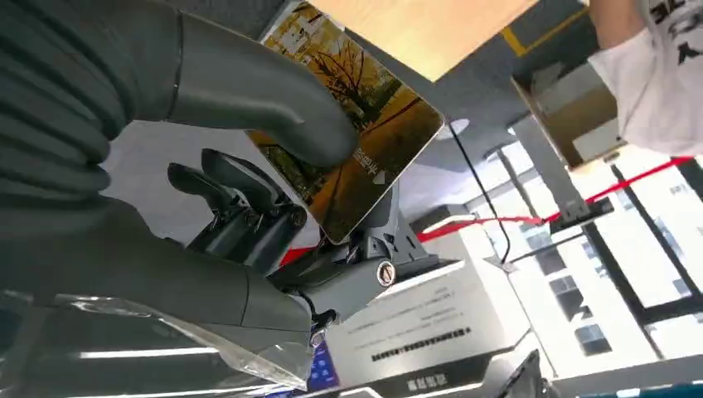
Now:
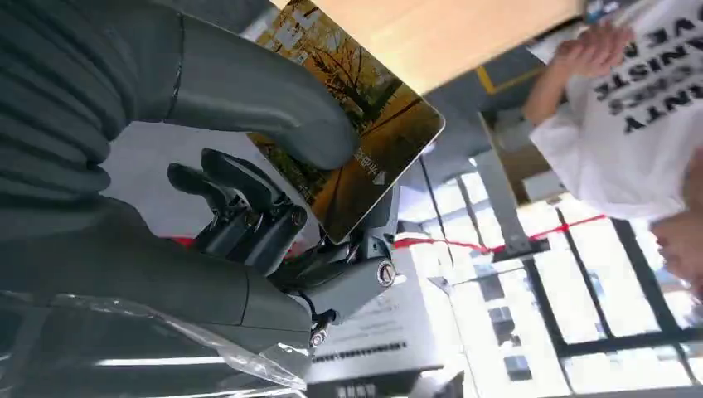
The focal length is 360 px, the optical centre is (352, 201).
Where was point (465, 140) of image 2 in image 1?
[501, 109]
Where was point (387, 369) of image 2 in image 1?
[455, 357]
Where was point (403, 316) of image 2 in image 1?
[462, 301]
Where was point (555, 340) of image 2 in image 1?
[632, 305]
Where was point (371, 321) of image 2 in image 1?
[430, 310]
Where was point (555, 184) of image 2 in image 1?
[612, 138]
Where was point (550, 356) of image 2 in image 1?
[629, 323]
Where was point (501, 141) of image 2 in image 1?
[540, 103]
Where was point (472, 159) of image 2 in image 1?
[510, 129]
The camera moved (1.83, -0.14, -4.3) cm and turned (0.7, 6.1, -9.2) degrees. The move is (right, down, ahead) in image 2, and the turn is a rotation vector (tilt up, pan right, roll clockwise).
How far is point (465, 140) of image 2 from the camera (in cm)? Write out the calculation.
In image 1: (501, 109)
Lens distortion: small
Without the rotation = (501, 109) rotated by (-0.7, -6.1, 9.2) degrees = (469, 138)
Parallax in x = 469 - 465 = 4 px, too small to triangulate
Estimated depth: about 297.6 cm
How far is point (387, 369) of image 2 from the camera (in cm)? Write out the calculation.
In image 1: (455, 357)
Lens distortion: small
Without the rotation = (455, 357) rotated by (-0.7, -6.1, 9.2) degrees = (389, 370)
Parallax in x = 389 - 387 = 2 px, too small to triangulate
Estimated depth: about 402.8 cm
